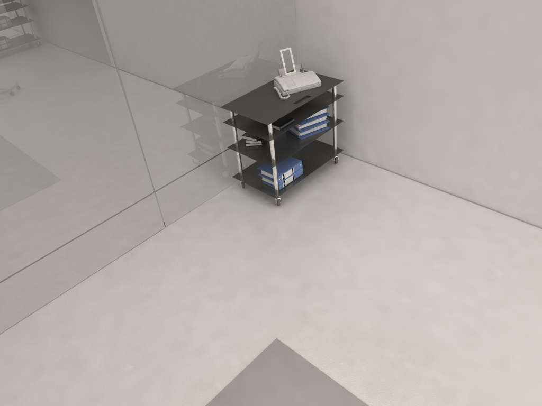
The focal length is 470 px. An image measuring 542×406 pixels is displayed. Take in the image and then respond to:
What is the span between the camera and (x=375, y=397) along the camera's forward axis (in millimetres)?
2721

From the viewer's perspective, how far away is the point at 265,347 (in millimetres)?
3063

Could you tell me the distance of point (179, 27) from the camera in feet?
11.4

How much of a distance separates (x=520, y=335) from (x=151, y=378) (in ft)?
7.68

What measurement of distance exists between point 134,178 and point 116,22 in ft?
3.81

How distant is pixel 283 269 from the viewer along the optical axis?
360 cm

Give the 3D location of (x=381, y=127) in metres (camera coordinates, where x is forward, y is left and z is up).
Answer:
(4.31, -1.02, 0.70)

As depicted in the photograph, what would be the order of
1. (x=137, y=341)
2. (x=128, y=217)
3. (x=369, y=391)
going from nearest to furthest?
1. (x=369, y=391)
2. (x=137, y=341)
3. (x=128, y=217)

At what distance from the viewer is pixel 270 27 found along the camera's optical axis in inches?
164

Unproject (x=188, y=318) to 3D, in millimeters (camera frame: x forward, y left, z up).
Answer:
(3310, 584, -816)

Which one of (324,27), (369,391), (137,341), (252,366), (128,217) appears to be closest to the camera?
(369,391)

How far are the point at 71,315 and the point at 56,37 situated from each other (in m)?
1.93

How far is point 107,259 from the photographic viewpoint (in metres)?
3.80

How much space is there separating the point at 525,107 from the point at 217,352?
2.73 m

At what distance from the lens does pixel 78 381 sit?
299cm

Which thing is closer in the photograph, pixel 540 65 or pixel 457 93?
pixel 540 65

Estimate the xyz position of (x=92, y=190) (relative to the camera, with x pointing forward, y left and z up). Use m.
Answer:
(3.46, 1.32, 0.10)

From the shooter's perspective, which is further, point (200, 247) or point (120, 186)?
point (200, 247)

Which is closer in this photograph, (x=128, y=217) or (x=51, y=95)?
(x=51, y=95)

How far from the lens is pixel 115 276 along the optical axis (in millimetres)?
3712

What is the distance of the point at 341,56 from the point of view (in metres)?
4.22

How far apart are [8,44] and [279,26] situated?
7.56ft

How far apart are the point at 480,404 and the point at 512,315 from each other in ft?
2.37
